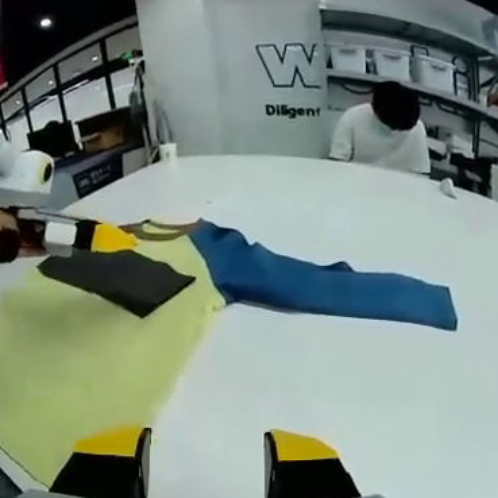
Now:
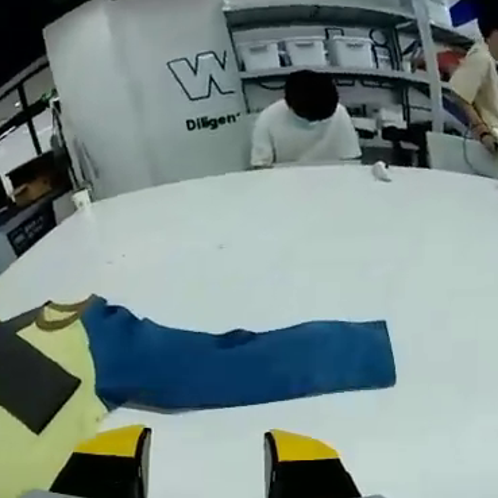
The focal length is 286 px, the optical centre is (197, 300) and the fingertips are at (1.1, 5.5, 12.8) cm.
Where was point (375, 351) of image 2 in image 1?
[442, 305]
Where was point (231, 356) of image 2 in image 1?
[332, 282]
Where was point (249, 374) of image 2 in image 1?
[348, 295]
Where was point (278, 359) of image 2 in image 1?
[370, 292]
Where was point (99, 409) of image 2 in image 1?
[216, 300]
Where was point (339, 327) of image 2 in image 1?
[415, 282]
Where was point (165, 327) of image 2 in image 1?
[275, 253]
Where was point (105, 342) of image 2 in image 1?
[219, 253]
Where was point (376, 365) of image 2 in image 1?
[443, 314]
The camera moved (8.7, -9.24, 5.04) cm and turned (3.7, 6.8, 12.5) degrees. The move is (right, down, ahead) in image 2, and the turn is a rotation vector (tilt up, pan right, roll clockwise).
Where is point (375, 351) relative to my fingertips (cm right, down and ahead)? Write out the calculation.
In image 1: (442, 305)
Lens distortion: too large to triangulate
Depth by eye ≈ 24.8 cm
Right of the camera ≈ 18.2 cm
Down from the camera ≈ 5.2 cm
Offset = (right, down, depth) - fingertips = (18.2, 5.2, 24.8) - (1.1, 5.5, 12.8) = (17.1, -0.3, 12.0) cm
Is that point where the fingertips would close? no
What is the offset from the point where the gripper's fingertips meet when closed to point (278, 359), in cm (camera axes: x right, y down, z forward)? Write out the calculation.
In image 1: (370, 292)
Lens distortion: too large to triangulate
Depth by eye ≈ 27.1 cm
Right of the camera ≈ 8.0 cm
Down from the camera ≈ 5.9 cm
Offset = (right, down, depth) - fingertips = (8.0, 5.9, 27.1) - (1.1, 5.5, 12.8) = (6.9, 0.4, 14.3) cm
Is that point where the fingertips would close? no
